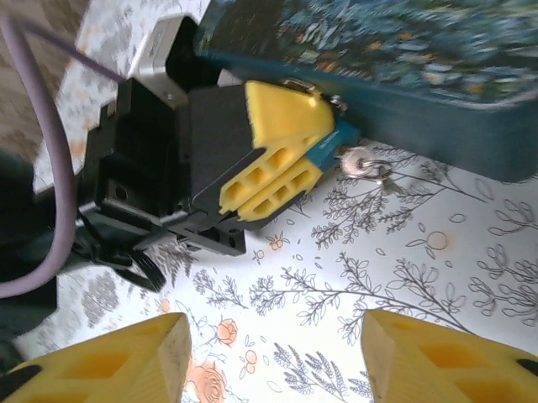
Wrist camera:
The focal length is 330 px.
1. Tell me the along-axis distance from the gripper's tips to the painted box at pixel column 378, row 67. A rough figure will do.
50 millimetres
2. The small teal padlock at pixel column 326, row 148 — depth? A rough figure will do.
146 millimetres
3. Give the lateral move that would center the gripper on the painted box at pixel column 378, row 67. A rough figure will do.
right 36 millimetres
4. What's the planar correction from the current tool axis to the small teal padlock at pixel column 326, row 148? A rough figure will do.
right 24 millimetres; up 31 millimetres
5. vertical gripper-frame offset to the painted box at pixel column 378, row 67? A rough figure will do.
up 66 millimetres
